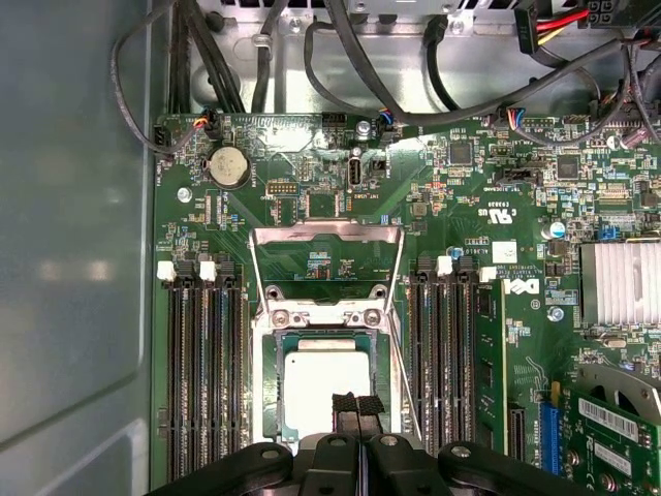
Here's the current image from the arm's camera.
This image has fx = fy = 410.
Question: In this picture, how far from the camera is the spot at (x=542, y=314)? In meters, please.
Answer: Roughly 0.214 m from the viewpoint.

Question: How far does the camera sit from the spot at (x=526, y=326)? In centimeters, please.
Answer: That's 21.4 cm.

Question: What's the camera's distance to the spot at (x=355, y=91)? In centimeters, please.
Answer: Maybe 23.3 cm.

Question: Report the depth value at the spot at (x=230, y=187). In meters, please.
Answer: Depth: 0.213 m.

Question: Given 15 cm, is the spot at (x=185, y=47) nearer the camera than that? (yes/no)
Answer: no

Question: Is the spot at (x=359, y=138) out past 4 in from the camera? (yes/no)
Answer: yes

